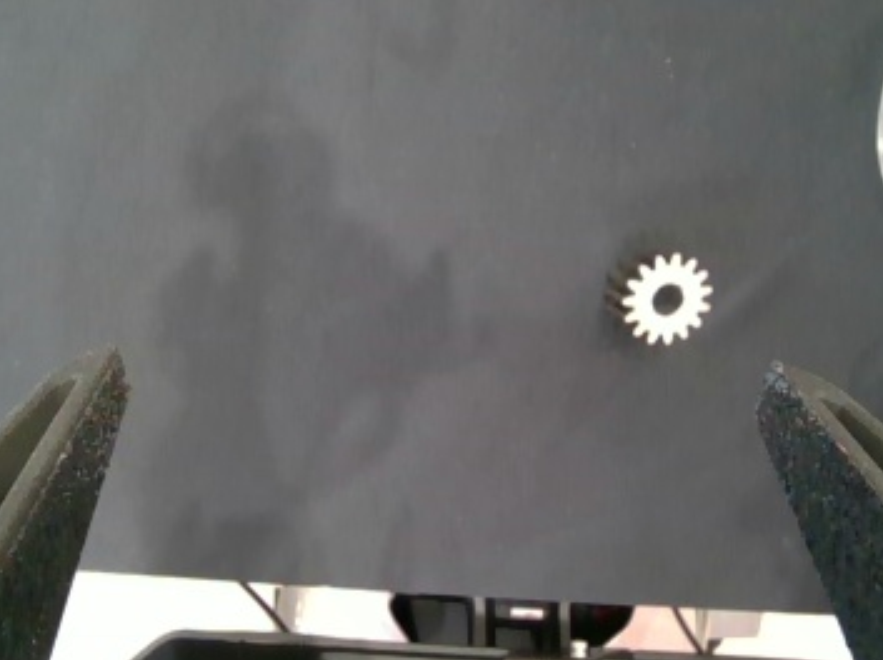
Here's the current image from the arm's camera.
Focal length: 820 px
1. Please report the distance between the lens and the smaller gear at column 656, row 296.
37.8 centimeters
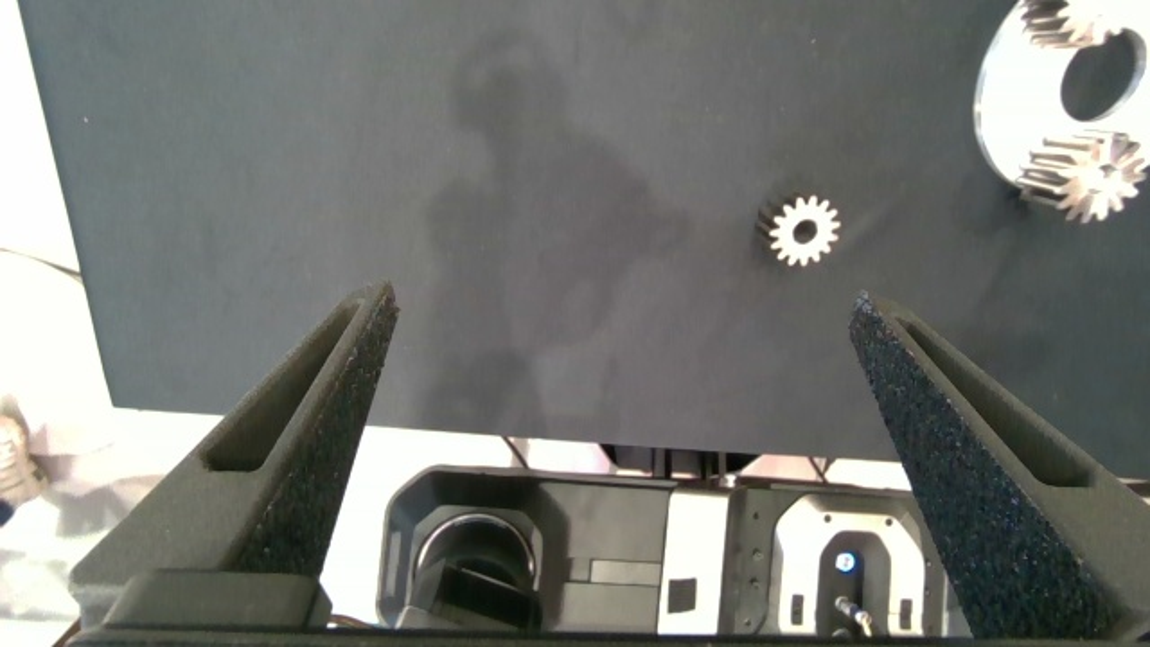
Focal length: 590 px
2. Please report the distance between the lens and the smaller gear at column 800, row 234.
35.5 centimeters
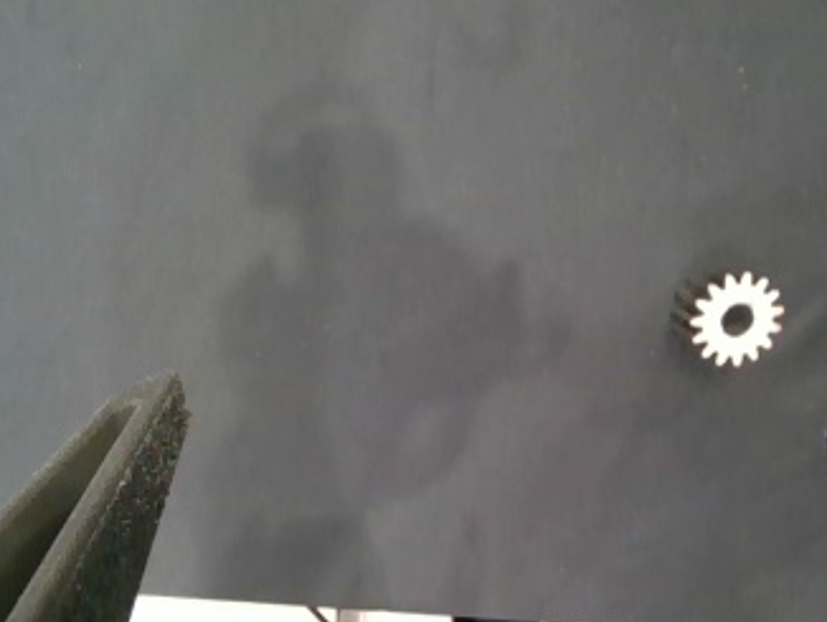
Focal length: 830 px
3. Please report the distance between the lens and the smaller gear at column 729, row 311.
37.2 centimeters
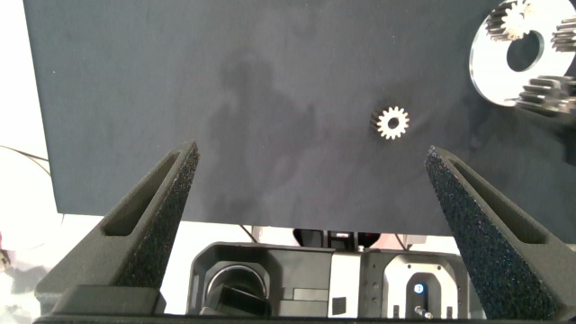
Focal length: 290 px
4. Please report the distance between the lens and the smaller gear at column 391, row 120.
37.5 centimeters
